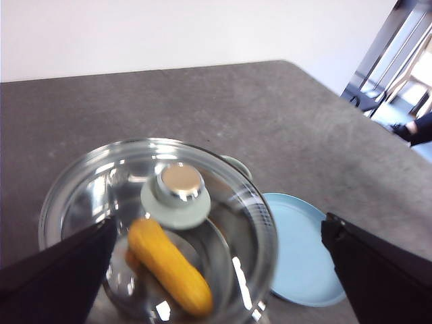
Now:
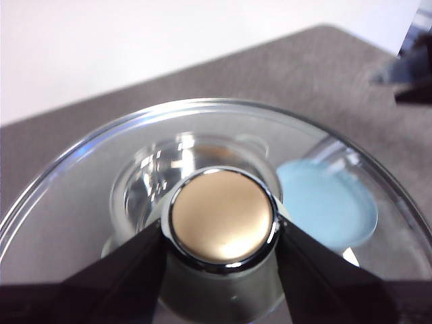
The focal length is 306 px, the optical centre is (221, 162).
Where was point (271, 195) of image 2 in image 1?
moved
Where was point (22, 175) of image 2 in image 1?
out of view
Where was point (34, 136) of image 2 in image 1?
out of view
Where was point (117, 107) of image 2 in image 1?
[55, 99]
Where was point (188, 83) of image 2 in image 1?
[146, 88]
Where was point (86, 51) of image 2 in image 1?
[28, 23]
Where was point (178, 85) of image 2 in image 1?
[134, 88]
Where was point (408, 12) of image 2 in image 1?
[352, 67]
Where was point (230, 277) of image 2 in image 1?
moved
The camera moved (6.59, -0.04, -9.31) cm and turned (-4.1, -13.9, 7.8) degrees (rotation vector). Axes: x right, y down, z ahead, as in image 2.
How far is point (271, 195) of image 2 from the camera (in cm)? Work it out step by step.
In image 1: it moved, so can't triangulate
Depth ≈ 10.8 cm
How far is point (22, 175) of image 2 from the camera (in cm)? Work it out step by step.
In image 1: out of view, so can't triangulate
Depth ≈ 62.3 cm
